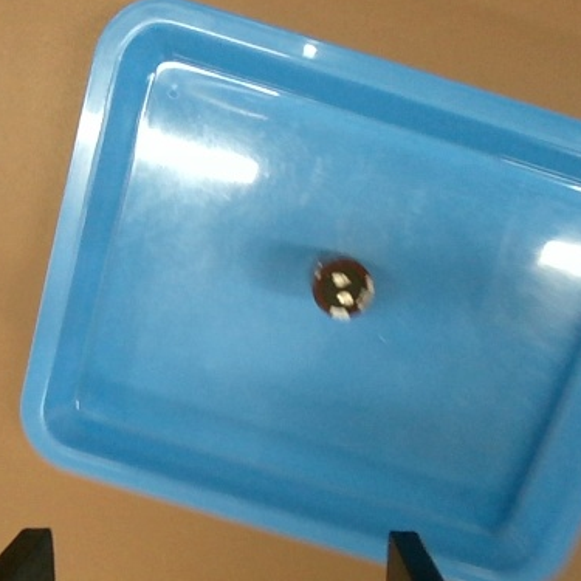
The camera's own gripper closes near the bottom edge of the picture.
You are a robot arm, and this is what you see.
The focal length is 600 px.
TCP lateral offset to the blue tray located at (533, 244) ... Right: 16.7 cm.
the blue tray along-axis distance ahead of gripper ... 18.6 cm.
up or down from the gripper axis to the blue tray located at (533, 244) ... Up.
